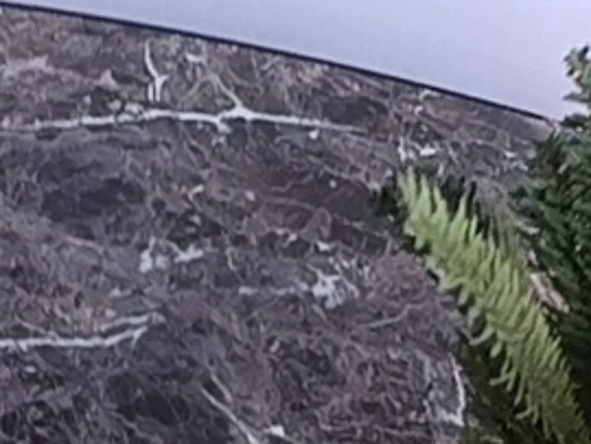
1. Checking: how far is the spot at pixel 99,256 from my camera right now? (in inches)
~17.1 in
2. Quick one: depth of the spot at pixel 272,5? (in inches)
~25.1 in
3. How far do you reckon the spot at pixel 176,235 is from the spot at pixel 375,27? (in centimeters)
~31.3 cm
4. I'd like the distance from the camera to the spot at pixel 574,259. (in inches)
~7.1 in
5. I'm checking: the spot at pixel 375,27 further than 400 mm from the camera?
yes
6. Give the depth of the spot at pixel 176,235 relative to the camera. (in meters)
~0.465 m
